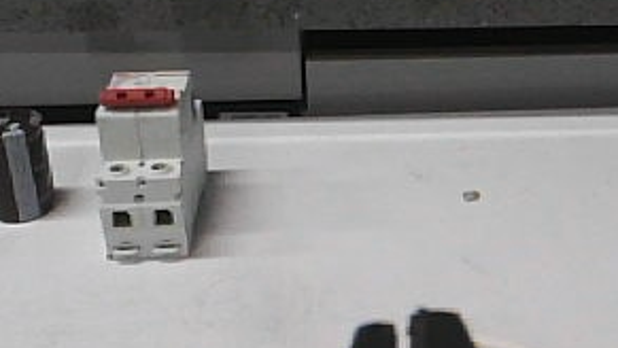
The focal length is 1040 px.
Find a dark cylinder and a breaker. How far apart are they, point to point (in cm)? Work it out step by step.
Dark cylinder: at (11, 147), depth ~ 47.6 cm
Breaker: at (153, 147), depth ~ 45.5 cm
Offset across the image ~ 6.9 cm
Depth offset = 47.6 - 45.5 = 2.1 cm
Distance = sqrt(offset across the image**2 + depth offset**2) = sqrt(6.9**2 + 2.1**2) = 7.2 cm
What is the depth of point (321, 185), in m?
0.522
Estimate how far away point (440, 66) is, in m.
0.589
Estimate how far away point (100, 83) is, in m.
0.580
